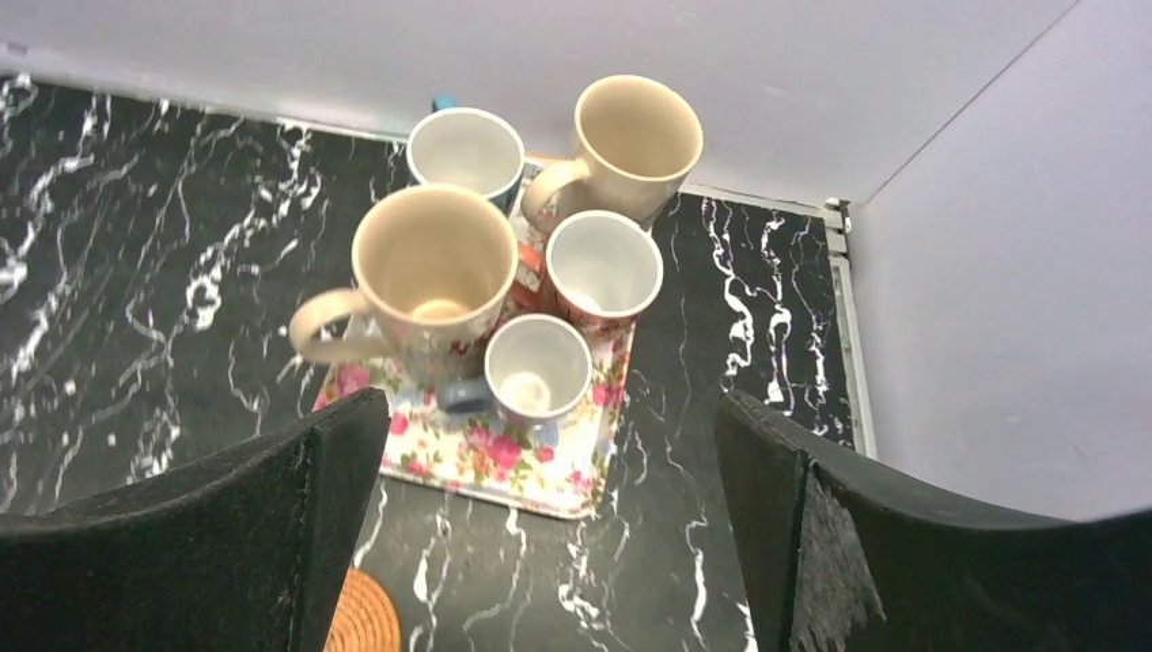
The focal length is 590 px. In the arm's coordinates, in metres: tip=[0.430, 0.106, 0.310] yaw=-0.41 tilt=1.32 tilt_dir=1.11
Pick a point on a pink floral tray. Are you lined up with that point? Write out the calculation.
Pink floral tray: pixel (469, 455)
Spot straight below the gripper: (488, 537)
Gap right in the picture ≈ -0.017 m
Gap up in the picture ≈ 0.056 m
Picture right, in the arm's axes = (cos(yaw), sin(yaw)) = (cos(-0.41), sin(-0.41)) = (0.917, -0.399)
Picture up, in the arm's axes = (-sin(yaw), cos(yaw)) = (0.399, 0.917)
Move = gap right * picture right + gap up * picture up = -0.017 * (0.917, -0.399) + 0.056 * (0.399, 0.917) = (0.007, 0.058) m
New position = tip + move = (0.430, 0.106) + (0.007, 0.058) = (0.437, 0.164) m
Length of the move = sqrt(0.007^2 + 0.058^2) = 0.058 m
Lined up (within 0.02 m)? 0.058 >= 0.02, so no
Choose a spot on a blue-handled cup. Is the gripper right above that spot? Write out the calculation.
Blue-handled cup: pixel (466, 146)
Spot straight below the gripper: (488, 537)
Gap right in the picture ≈ -0.033 m
Gap up in the picture ≈ 0.262 m
Picture right, in the arm's axes = (cos(yaw), sin(yaw)) = (cos(-0.41), sin(-0.41)) = (0.917, -0.399)
Picture up, in the arm's axes = (-sin(yaw), cos(yaw)) = (0.399, 0.917)
Move = gap right * picture right + gap up * picture up = -0.033 * (0.917, -0.399) + 0.262 * (0.399, 0.917) = (0.074, 0.253) m
New position = tip + move = (0.430, 0.106) + (0.074, 0.253) = (0.504, 0.359) m
Length of the move = sqrt(0.074^2 + 0.253^2) = 0.264 m
Lined up (within 0.02 m)? 0.264 >= 0.02, so no
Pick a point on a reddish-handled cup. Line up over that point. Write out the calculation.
Reddish-handled cup: pixel (598, 268)
Spot straight below the gripper: (488, 537)
Gap right in the picture ≈ 0.068 m
Gap up in the picture ≈ 0.181 m
Picture right, in the arm's axes = (cos(yaw), sin(yaw)) = (cos(-0.41), sin(-0.41)) = (0.917, -0.399)
Picture up, in the arm's axes = (-sin(yaw), cos(yaw)) = (0.399, 0.917)
Move = gap right * picture right + gap up * picture up = 0.068 * (0.917, -0.399) + 0.181 * (0.399, 0.917) = (0.135, 0.139) m
New position = tip + move = (0.430, 0.106) + (0.135, 0.139) = (0.565, 0.245) m
Length of the move = sqrt(0.135^2 + 0.139^2) = 0.194 m
Lined up to begin with (within 0.02 m)? 0.194 >= 0.02, so no
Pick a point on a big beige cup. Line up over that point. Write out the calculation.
Big beige cup: pixel (637, 139)
Spot straight below the gripper: (488, 537)
Gap right in the picture ≈ 0.092 m
Gap up in the picture ≈ 0.268 m
Picture right, in the arm's axes = (cos(yaw), sin(yaw)) = (cos(-0.41), sin(-0.41)) = (0.917, -0.399)
Picture up, in the arm's axes = (-sin(yaw), cos(yaw)) = (0.399, 0.917)
Move = gap right * picture right + gap up * picture up = 0.092 * (0.917, -0.399) + 0.268 * (0.399, 0.917) = (0.191, 0.209) m
New position = tip + move = (0.430, 0.106) + (0.191, 0.209) = (0.621, 0.315) m
Length of the move = sqrt(0.191^2 + 0.209^2) = 0.283 m
Lined up to begin with (within 0.02 m)? 0.283 >= 0.02, so no
